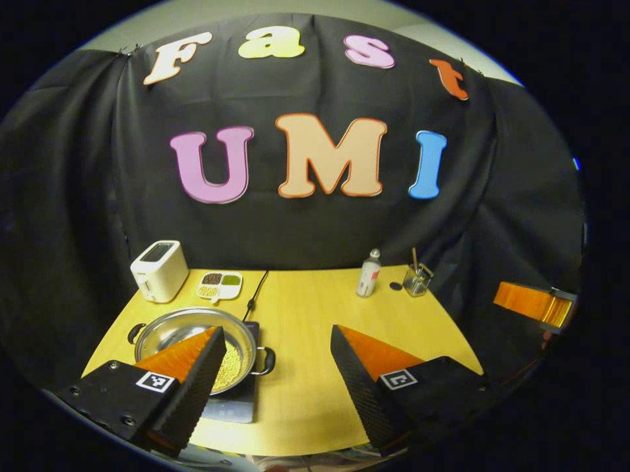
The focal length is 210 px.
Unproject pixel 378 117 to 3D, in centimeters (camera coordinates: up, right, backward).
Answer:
(41.8, 22.1, -53.9)

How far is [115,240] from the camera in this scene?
0.591 metres

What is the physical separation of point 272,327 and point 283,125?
2.054 feet

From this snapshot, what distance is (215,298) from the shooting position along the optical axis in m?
0.550

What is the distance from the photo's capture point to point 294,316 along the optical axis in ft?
1.732

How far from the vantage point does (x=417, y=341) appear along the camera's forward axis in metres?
0.437

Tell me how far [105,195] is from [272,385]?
0.952 m

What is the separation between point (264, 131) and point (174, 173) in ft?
1.061

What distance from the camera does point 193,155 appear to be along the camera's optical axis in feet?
1.671

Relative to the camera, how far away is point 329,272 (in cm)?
76.2

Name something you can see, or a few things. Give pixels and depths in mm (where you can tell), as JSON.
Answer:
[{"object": "white toaster", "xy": [158, 269]}, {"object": "pot", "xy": [164, 333], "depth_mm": 319}, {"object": "induction cooktop", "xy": [232, 406]}, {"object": "divided dish", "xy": [220, 284], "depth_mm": 618}, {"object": "small glass", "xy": [417, 281]}, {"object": "bottle", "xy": [369, 273], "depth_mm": 586}]

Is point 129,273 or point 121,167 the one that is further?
point 129,273

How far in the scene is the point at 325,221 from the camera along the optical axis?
0.686 meters

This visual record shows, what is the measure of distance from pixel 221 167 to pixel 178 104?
30.1 cm

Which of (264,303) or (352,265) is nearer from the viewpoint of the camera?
(264,303)

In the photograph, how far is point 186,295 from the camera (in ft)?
1.810

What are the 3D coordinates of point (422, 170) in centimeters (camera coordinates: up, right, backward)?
(25.6, 38.7, -63.2)
